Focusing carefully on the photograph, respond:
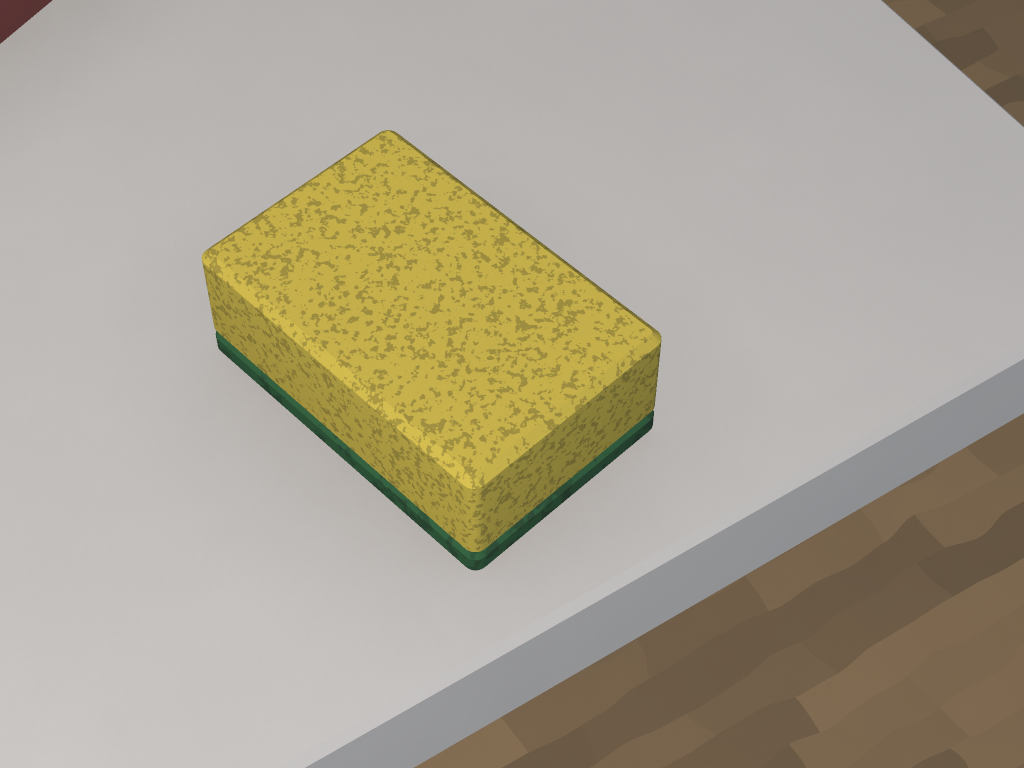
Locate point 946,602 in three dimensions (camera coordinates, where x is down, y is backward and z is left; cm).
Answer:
(12.9, -117.3, -25.7)

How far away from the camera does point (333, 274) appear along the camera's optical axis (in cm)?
41.7

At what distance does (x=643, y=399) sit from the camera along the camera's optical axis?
16.52 inches

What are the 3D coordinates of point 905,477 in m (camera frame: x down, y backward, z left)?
(0.022, -0.458, -0.091)

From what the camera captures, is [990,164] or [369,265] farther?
[990,164]

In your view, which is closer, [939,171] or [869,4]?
[939,171]

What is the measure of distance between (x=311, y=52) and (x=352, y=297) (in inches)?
4.52

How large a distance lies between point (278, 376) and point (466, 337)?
4.7 centimetres

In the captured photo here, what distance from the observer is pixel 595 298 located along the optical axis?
41.3 centimetres

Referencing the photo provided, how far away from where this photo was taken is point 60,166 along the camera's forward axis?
48.1 cm

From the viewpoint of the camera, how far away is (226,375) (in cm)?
44.2

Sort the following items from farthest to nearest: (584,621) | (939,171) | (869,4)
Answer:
(869,4) > (939,171) > (584,621)

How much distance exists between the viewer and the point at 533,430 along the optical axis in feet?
1.290

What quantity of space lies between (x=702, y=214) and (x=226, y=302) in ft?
0.389

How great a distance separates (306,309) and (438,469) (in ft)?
0.154

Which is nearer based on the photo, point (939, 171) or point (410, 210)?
point (410, 210)

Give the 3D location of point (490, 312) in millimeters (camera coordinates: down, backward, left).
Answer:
(-15, -411, 4)

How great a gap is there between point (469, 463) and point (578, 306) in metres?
0.046

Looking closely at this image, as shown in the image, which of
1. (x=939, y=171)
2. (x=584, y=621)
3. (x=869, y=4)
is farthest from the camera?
(x=869, y=4)

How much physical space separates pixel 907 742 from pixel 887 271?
2.322 ft

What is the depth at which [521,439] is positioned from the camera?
392 millimetres

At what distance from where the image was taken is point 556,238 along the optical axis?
18.40 inches

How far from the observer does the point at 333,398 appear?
0.411 m
